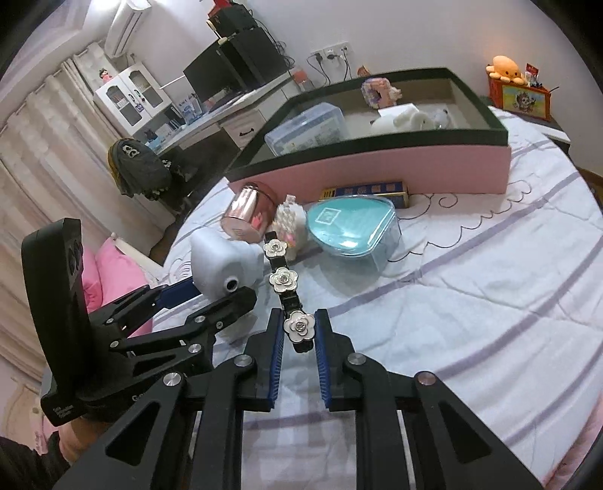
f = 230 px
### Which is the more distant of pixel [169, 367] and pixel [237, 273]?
pixel [237, 273]

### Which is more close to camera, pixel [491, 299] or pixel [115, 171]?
pixel [491, 299]

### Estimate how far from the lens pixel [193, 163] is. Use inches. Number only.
67.3

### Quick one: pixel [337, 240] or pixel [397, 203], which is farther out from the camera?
pixel [397, 203]

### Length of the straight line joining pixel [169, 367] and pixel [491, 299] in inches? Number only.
7.2

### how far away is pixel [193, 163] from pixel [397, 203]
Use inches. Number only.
77.2

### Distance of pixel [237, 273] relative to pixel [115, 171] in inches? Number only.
76.9

